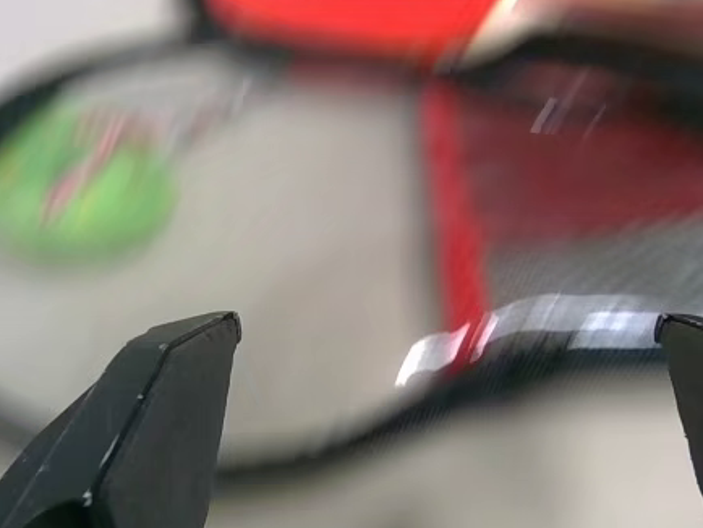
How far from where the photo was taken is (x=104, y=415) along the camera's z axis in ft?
0.224

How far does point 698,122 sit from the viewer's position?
22.2cm

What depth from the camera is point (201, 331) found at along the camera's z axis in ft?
0.298

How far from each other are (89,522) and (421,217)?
0.156 m

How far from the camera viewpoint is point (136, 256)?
19.4cm

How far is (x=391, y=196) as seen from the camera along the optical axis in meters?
0.211

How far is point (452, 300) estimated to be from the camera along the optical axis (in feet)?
0.582

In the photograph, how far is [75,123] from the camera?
235mm

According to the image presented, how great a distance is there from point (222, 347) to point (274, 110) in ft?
0.522

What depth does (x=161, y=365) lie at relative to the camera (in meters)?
0.076

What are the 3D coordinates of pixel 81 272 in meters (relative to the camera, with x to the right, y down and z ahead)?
(-0.077, 0.003, 0.189)

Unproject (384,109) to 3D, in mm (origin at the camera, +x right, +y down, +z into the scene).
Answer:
(13, -58, 239)

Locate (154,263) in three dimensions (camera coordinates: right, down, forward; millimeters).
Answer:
(-58, 0, 192)

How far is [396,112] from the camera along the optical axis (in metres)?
0.238
